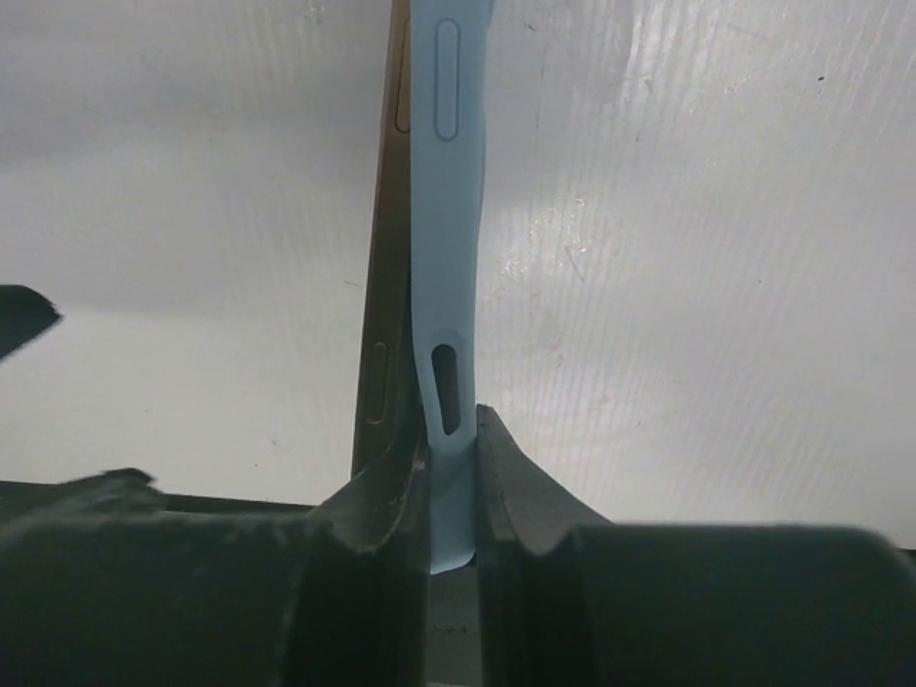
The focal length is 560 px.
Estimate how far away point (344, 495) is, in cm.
8.8
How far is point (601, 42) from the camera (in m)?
0.167
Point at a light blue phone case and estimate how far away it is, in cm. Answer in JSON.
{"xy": [447, 27], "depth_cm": 8.7}
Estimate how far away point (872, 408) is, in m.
0.232
